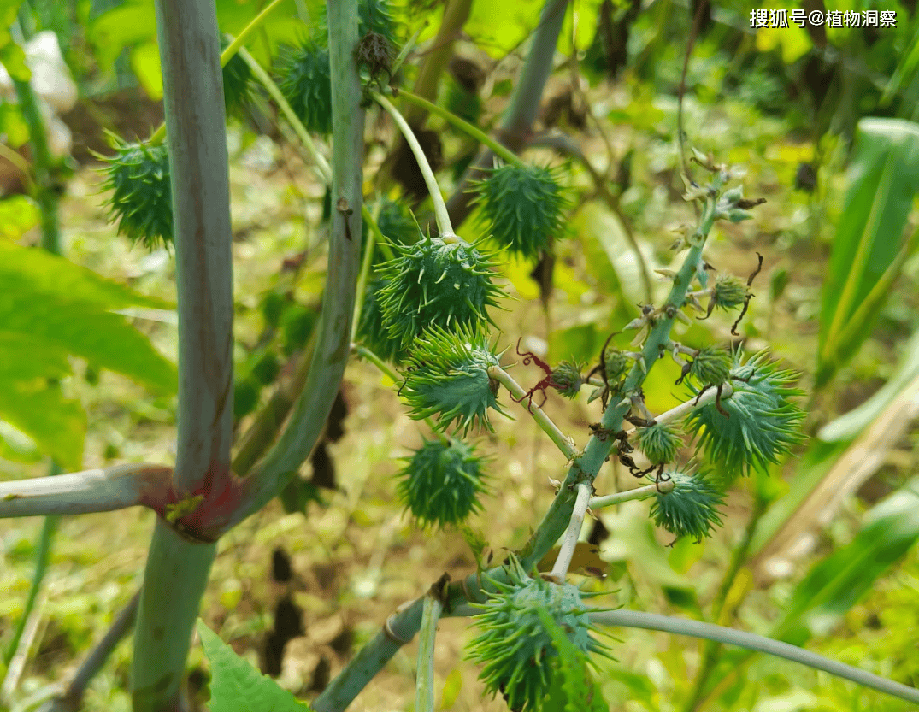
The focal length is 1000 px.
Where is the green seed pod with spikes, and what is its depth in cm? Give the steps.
Location: (437, 287)
Edges: (380, 305), (491, 269)
Apparent size = √((491 - 380)² + (305 - 269)²) = 117 px
Physical size ≈ 2.4 cm
Distance = focal length × physical size / apparent size = 1000 × 2.4 / 117 = 20.5 cm
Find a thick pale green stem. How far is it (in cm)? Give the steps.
Location: (421, 164)
Edges: (374, 91), (453, 234)
Apparent size = √((453 - 374)² + (234 - 91)²) = 163 px
Physical size ≈ 3.5 cm
Distance = focal length × physical size / apparent size = 1000 × 3.5 / 163 = 21.5 cm
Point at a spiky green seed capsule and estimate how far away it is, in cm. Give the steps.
Location: (751, 417)
Edges: (718, 462), (786, 370)
Apparent size = √((786 - 718)² + (462 - 370)²) = 114 px
Physical size ≈ 2.3 cm
Distance = focal length × physical size / apparent size = 1000 × 2.3 / 114 = 20.2 cm
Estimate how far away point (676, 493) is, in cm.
20.1
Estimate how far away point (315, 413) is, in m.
0.250
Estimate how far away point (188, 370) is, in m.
0.247
